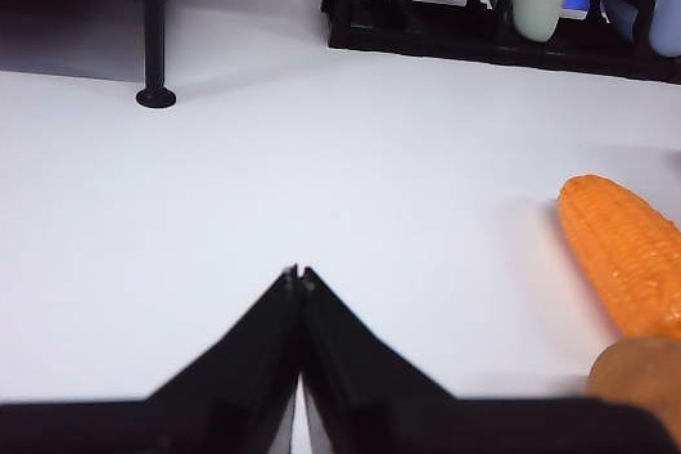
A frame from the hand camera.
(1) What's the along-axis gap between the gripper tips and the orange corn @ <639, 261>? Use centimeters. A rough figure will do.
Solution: about 12 centimeters
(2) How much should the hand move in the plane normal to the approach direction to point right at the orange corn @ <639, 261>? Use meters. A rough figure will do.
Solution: right by 0.16 meters, down by 0.06 meters
